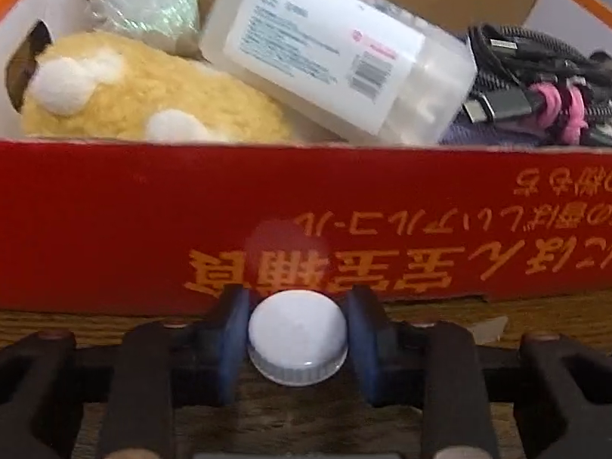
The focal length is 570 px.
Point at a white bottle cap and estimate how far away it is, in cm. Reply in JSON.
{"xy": [297, 328], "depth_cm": 13.1}
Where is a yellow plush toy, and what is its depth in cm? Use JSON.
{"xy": [96, 86], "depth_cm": 17.2}
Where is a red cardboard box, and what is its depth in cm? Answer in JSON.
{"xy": [20, 222], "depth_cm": 14.1}
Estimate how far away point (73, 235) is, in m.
0.146
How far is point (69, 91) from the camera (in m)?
0.171
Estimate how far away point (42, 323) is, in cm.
16.5
